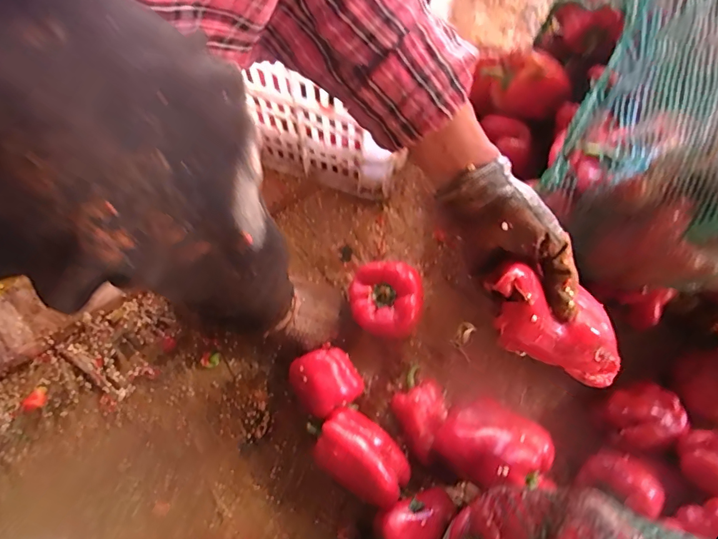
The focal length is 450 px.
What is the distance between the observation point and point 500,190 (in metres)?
0.345

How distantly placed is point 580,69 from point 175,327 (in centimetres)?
69.7

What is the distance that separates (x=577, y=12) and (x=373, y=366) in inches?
22.02

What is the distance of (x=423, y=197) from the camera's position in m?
0.691

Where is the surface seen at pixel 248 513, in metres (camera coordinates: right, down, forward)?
(-0.140, 0.308, 0.564)

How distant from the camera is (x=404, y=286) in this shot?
0.562m

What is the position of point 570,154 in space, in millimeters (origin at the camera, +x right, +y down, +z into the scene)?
(232, -126, 500)

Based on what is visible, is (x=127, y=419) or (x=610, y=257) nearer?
(x=610, y=257)

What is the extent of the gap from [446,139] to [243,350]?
0.418 m

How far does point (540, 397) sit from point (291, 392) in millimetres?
336

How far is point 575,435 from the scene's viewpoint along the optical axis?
60.2 cm

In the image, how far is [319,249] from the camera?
25.93 inches

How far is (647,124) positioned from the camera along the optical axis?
466 mm

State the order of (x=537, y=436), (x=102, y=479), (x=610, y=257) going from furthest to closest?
(x=102, y=479), (x=610, y=257), (x=537, y=436)

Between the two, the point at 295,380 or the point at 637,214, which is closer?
the point at 637,214

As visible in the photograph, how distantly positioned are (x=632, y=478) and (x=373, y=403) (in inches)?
12.07

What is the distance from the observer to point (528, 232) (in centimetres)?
34.4

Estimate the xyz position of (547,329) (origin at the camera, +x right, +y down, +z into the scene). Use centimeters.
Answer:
(14.5, 4.7, 35.1)

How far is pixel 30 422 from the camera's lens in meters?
0.592

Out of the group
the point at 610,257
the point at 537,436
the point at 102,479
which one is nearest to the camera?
the point at 537,436

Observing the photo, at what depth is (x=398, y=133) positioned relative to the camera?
1.100ft

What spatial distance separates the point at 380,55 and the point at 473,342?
0.420 meters

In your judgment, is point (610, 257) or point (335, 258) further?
point (335, 258)
